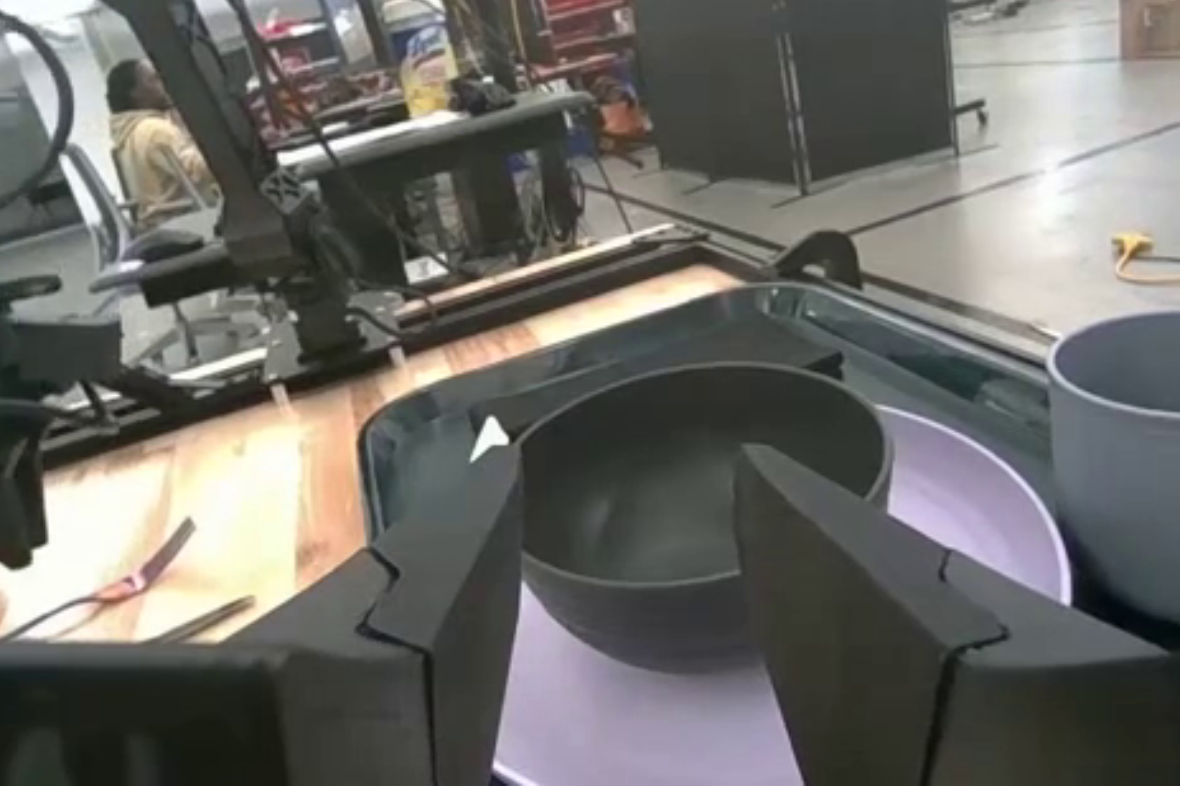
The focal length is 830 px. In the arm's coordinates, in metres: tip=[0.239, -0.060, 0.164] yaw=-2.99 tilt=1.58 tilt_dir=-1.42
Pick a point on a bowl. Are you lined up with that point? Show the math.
Bowl: pixel (687, 492)
Where the gripper would land, going straight down: below the image
Offset right in the image: about 0.023 m
Offset up in the image: about 0.226 m
Image right, in the arm's axes = (cos(yaw), sin(yaw)) = (cos(-2.99), sin(-2.99)) = (-0.989, -0.151)
Image up, in the arm's axes = (-sin(yaw), cos(yaw)) = (0.151, -0.989)
Move = offset right * image right + offset up * image up = 0.023 * (-0.989, -0.151) + 0.226 * (0.151, -0.989) = (0.011, -0.227) m
Goal = tip + move = (0.239, -0.060) + (0.011, -0.227) = (0.250, -0.287) m
Length of the move = sqrt(0.011^2 + (-0.227)^2) = 0.227 m
Lined up (within 0.02 m)? 0.227 >= 0.02, so no
